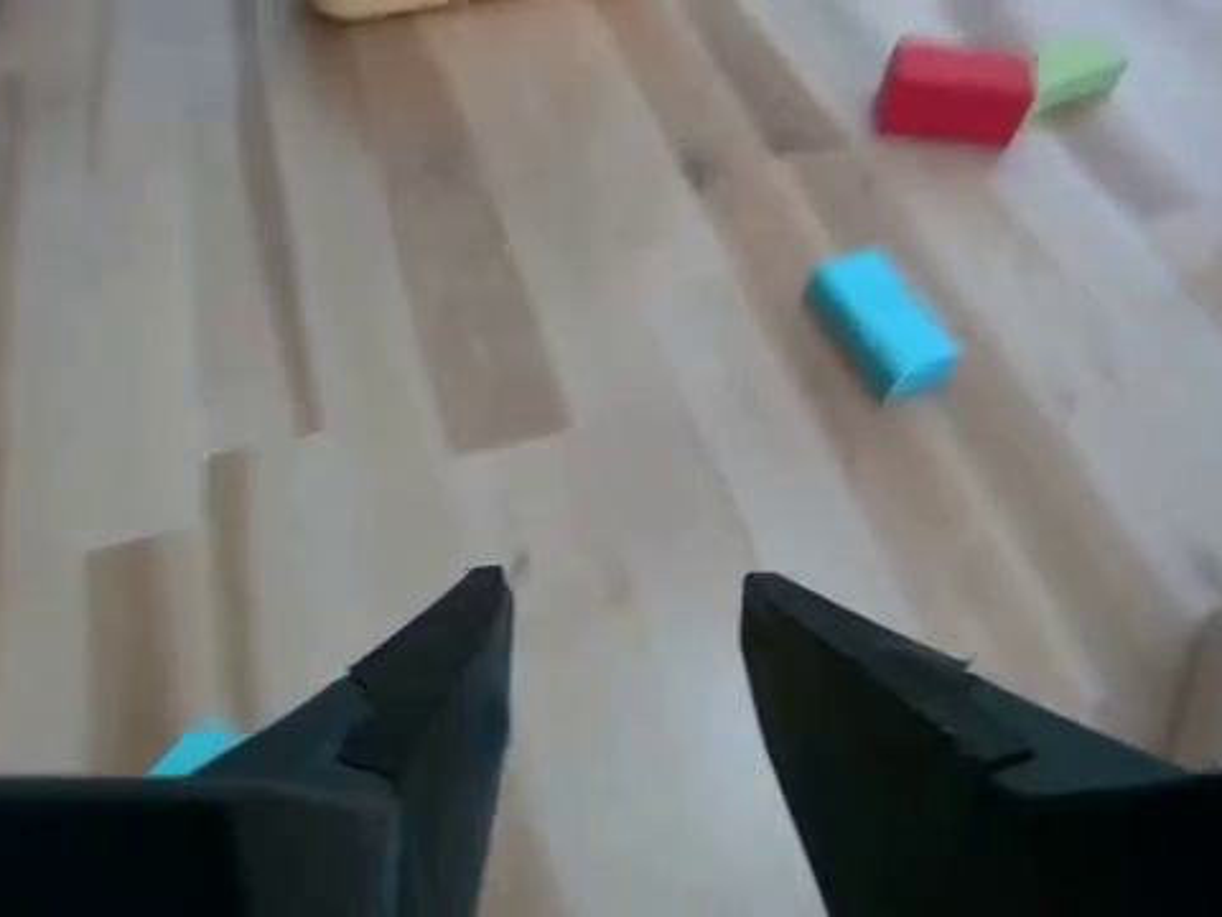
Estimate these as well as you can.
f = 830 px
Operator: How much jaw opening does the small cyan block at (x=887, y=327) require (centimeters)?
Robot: 3.5
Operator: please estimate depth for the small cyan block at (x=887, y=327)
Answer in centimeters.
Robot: 31.3
